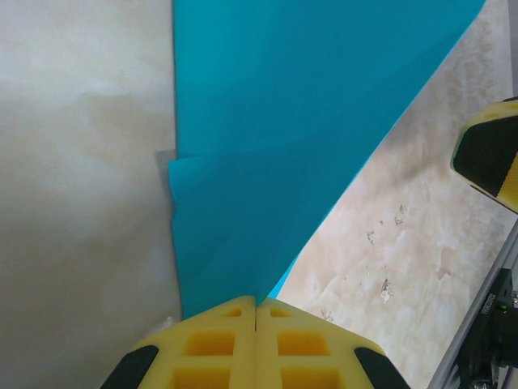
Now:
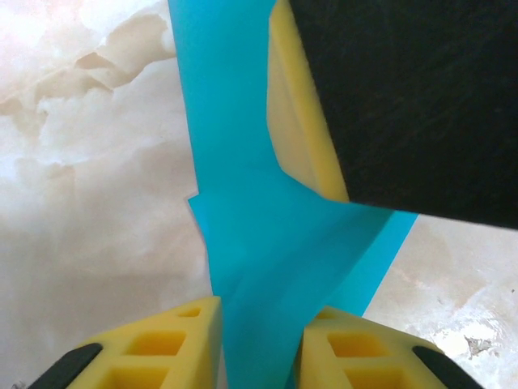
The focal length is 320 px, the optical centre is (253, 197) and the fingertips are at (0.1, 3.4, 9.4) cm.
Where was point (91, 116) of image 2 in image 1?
[11, 11]
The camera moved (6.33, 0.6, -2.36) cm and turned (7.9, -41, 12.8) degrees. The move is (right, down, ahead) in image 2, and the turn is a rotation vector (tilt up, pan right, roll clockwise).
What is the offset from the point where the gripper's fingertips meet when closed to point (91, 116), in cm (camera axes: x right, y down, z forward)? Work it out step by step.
Match in image 1: (11, 11)
Lens distortion: small
Corrected for the turn = (11, 11) rotated by (-7.9, 41, -12.8) degrees = (257, 120)
Shift in x = 257 - 91 = 166 px
Pixels from centre = 257 - 253 = 4 px
Depth = (focal length * move right - pixels from centre * move ahead) / shift = (320 * 6.33 - 4 * (-2.36)) / 166 = (2025.6 - (-9.44)) / 166 = 2035.04 / 166 = 12.3 cm
Right of the camera = (x - centre x) * depth / focal length = (91 - 253) * 12.3 / 320 = -6.2 cm
Down from the camera = (y - centre y) * depth / focal length = (116 - 197) * 12.3 / 320 = -3.1 cm
Offset = (right, down, depth) - fingertips = (-6.2, -3.1, 12.3) - (0.1, 3.4, 9.4) = (-6.3, -6.5, 2.9) cm
If I closed now, would that point be between the fingertips? no
